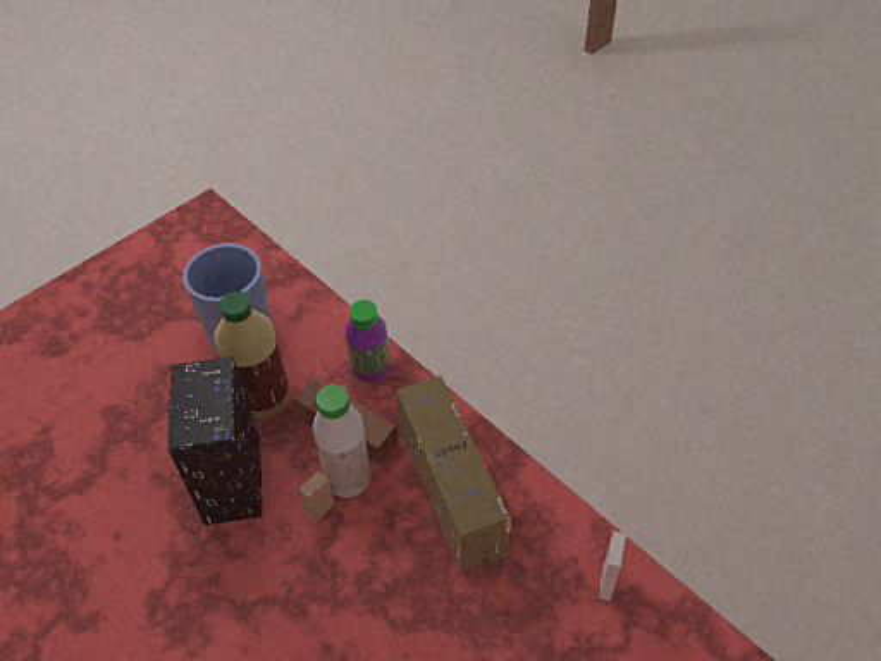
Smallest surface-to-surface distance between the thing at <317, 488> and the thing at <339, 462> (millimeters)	8 millimeters
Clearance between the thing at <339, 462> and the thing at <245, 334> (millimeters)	92 millimeters
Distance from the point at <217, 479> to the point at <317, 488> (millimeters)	96 millimeters
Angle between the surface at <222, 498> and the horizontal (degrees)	90°
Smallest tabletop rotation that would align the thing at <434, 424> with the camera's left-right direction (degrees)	69°
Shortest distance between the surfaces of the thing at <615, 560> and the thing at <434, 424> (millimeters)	93 millimeters
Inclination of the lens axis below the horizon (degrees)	51°
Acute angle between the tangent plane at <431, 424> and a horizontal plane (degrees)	0°
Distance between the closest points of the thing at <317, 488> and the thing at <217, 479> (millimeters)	43 millimeters
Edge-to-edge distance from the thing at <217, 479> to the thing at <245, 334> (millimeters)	26 millimeters
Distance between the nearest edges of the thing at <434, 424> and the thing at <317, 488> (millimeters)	93 millimeters
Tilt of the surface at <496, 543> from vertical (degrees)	0°
